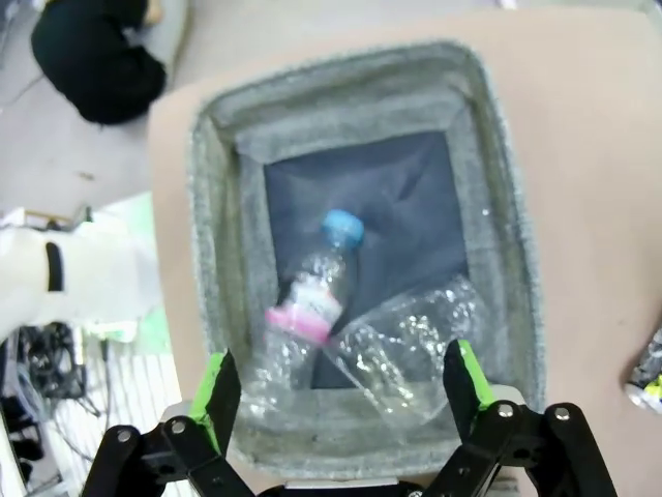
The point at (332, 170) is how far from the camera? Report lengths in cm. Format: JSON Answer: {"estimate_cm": 32.0}
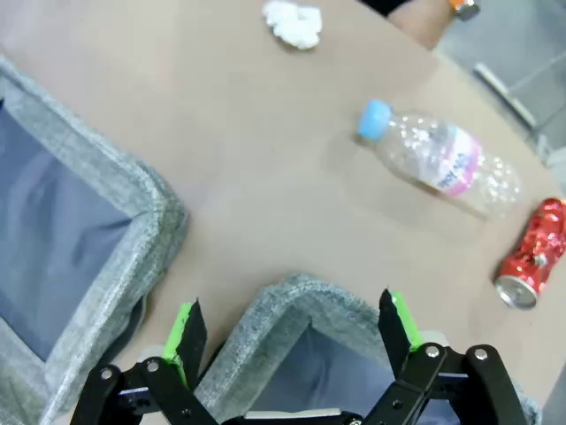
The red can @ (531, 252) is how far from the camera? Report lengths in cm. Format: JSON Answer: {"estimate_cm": 25.2}
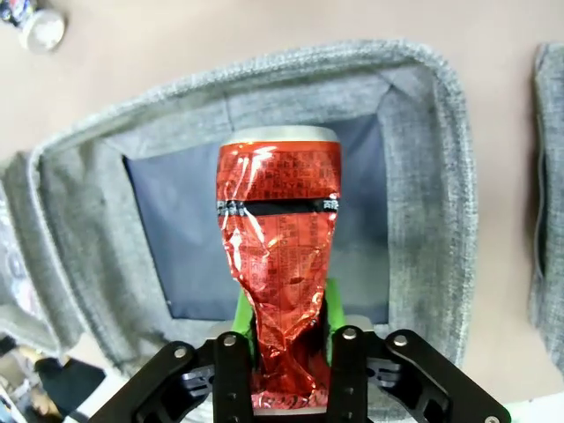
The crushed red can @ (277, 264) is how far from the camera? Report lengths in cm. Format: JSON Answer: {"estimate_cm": 11.3}
